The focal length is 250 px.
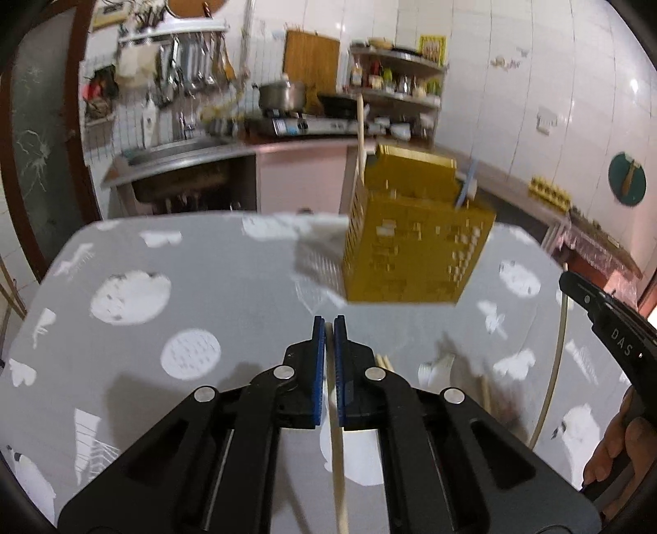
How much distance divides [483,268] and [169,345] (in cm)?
45.6

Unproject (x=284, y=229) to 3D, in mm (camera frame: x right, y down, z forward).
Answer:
(-67, -50, 387)

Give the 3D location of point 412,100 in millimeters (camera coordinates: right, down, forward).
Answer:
(602, -1148, 1475)

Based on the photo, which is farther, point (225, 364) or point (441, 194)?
point (441, 194)

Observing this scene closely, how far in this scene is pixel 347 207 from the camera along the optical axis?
1474mm

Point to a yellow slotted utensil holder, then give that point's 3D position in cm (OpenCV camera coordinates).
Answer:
(415,242), at (8.8, -1.9, 24.6)

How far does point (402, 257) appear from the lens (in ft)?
0.838

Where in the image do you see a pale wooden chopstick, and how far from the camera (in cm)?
[339, 464], 8.8 cm

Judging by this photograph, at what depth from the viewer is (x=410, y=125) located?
1714mm

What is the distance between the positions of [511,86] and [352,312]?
191.4 cm

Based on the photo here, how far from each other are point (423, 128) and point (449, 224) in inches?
70.98

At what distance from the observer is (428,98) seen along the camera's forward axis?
149.2cm

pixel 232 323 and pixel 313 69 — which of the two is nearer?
pixel 232 323

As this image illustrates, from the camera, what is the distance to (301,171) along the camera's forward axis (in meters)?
1.142

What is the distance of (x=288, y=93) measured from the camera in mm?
1000

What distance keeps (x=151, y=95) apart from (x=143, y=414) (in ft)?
4.547

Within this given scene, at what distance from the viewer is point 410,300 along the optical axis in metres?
0.293

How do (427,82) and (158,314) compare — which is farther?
(427,82)

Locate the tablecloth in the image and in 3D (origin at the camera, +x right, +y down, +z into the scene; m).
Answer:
(205, 288), at (-0.144, 0.031, 0.274)

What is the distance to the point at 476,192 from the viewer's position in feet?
3.732
